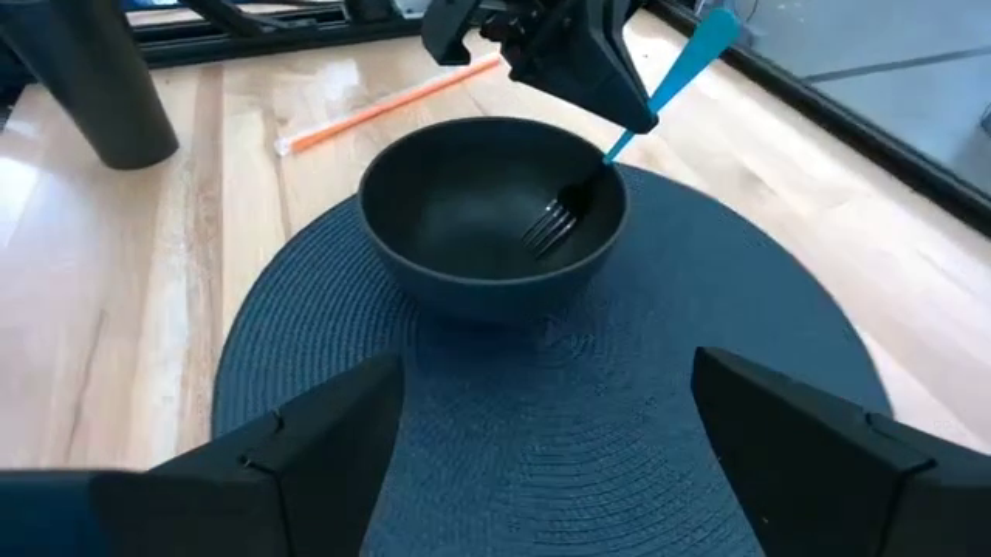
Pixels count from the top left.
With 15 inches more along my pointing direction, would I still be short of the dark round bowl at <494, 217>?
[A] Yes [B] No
[B] No
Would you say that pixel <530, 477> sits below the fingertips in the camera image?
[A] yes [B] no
[A] yes
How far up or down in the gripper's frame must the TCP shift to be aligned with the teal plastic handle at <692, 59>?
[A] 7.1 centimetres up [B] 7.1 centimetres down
[A] 7.1 centimetres up
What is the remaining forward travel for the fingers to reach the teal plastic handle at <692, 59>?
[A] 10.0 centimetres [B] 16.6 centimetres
[B] 16.6 centimetres
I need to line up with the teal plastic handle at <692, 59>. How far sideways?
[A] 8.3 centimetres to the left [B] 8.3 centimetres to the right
[B] 8.3 centimetres to the right
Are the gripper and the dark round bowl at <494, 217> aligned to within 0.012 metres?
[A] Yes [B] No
[B] No
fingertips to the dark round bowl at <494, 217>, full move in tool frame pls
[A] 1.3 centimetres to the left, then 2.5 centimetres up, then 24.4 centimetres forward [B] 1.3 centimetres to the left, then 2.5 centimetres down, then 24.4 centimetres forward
[B] 1.3 centimetres to the left, then 2.5 centimetres down, then 24.4 centimetres forward
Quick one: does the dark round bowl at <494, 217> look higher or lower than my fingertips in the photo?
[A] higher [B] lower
[A] higher
